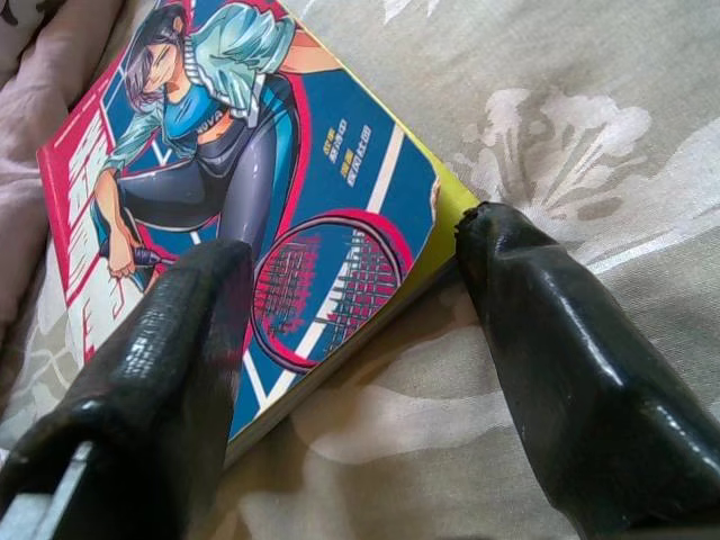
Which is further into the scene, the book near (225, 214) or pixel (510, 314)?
the book near (225, 214)

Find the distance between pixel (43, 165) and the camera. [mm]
224 millimeters

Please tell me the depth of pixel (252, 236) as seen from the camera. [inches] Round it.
5 inches

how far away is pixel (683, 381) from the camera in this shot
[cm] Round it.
6 centimeters

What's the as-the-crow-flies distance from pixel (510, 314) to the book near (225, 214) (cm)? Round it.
9 centimeters

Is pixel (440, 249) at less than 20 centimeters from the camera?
yes

